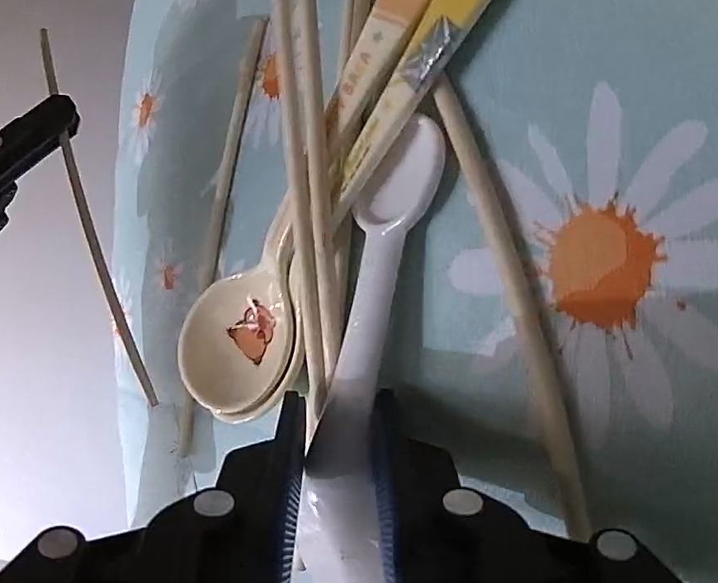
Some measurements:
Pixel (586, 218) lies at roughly 9 centimetres from the camera.
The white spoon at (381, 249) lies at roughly 12 centimetres from the camera.
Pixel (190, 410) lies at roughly 22 centimetres from the camera.
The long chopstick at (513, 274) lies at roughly 10 centimetres from the camera.
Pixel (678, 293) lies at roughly 8 centimetres from the camera.
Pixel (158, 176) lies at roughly 25 centimetres from the camera.
